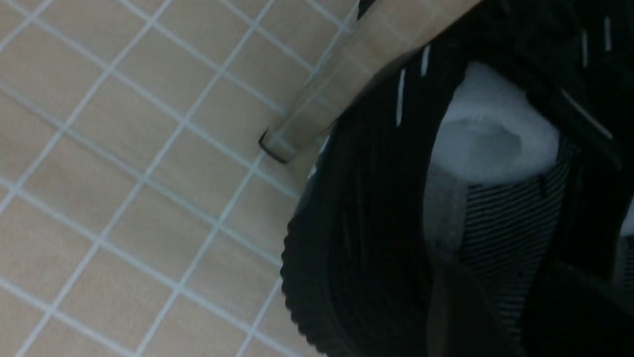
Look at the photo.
sensor-to-point at <222, 206> distance (centimeters) = 29.0
closer to camera (the point at <176, 155> vs the point at <354, 3>) = point at <176, 155>
depth at the point at <3, 272> (centimeters) = 24.5
the point at <205, 177> distance to camera (centimeters) = 29.0
real distance the point at <205, 177> to the point at <27, 99> (centimeters) = 10.0
